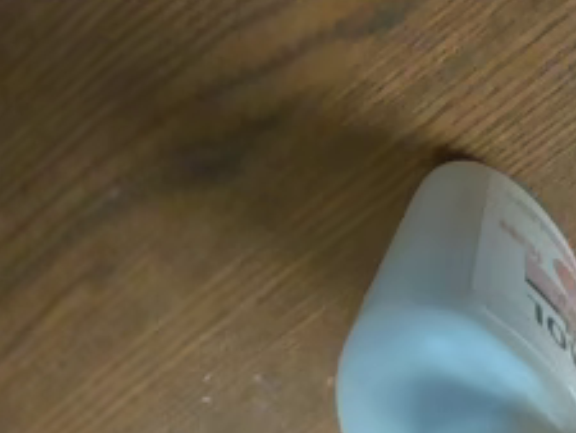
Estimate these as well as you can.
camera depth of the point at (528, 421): 4.0 in.
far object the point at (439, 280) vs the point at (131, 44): The point at (131, 44).
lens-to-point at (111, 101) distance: 8.1 in.
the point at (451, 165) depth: 7.3 in.
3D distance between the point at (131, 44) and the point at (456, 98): 2.9 in.
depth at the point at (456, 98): 7.3 in.
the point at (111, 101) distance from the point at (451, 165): 3.1 in.
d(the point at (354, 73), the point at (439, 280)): 3.2 in.
